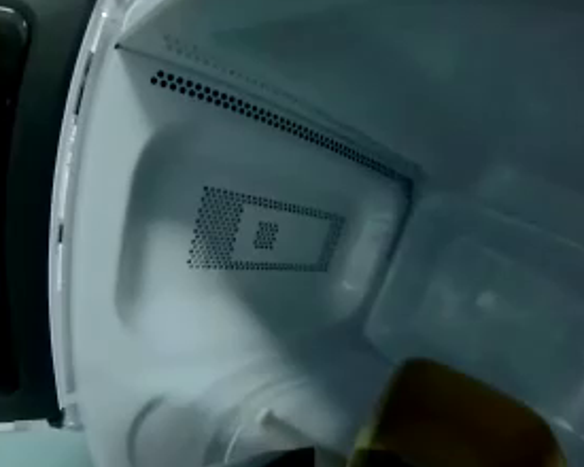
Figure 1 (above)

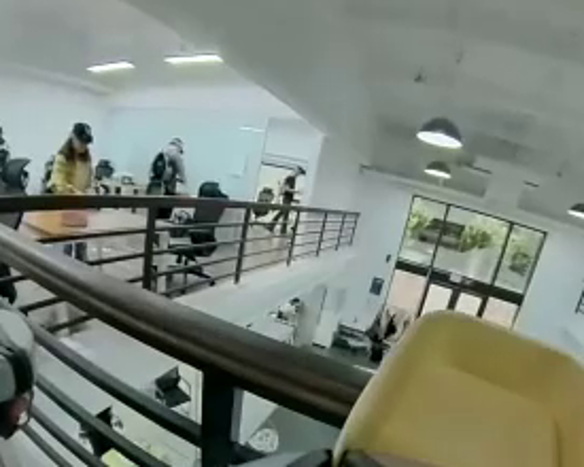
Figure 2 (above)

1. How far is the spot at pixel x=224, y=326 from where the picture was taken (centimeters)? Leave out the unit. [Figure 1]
23.9
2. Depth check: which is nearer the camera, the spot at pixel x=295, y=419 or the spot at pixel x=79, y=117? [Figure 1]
spot at pixel x=79, y=117
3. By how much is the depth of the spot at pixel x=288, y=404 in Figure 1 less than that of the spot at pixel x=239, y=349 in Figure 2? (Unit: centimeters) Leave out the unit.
23.7
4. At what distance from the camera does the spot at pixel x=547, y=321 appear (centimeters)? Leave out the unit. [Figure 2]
609.0
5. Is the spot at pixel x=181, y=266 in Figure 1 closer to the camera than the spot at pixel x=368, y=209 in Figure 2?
Yes
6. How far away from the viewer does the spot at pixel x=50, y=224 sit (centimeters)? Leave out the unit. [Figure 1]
14.8
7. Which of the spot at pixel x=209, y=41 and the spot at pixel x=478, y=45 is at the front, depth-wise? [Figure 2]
spot at pixel x=209, y=41
